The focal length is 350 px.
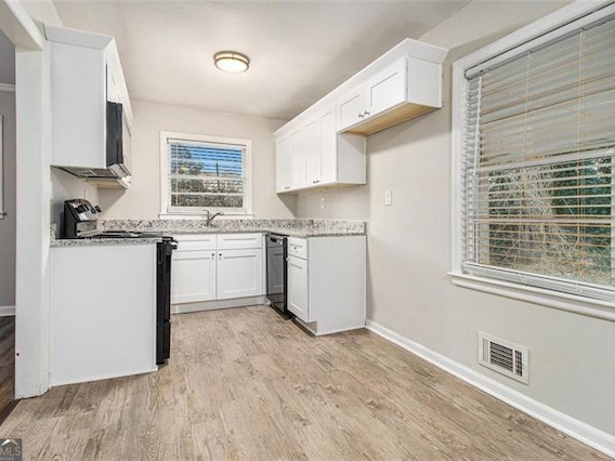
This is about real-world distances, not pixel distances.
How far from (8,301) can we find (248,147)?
3184 millimetres

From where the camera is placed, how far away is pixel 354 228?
3.50 m

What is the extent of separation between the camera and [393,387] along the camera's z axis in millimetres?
2179

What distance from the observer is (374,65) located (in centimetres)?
262

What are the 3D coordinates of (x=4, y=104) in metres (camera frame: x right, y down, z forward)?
(-3.13, -1.31, 3.56)

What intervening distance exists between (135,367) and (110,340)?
25 centimetres

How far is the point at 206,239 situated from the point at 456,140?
8.86ft

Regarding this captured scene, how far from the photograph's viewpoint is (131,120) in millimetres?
3899

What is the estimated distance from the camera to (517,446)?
164 centimetres

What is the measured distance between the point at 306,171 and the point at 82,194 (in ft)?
7.16

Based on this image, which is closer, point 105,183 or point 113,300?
point 113,300

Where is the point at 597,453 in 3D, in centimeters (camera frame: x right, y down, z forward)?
(130, 100, 160)

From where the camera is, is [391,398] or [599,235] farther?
[391,398]

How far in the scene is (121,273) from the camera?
227 centimetres

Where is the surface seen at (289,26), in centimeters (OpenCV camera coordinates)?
(-13, -148, 254)

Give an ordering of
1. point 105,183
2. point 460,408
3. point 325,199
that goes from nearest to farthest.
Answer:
point 460,408 → point 105,183 → point 325,199

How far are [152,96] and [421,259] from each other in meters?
3.42

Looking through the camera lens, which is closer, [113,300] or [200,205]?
[113,300]

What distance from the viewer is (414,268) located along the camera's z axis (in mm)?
2758

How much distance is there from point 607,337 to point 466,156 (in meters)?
1.24

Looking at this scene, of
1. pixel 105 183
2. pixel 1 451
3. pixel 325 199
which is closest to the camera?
pixel 1 451

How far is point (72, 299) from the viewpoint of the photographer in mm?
2162

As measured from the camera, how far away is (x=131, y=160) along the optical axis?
399cm
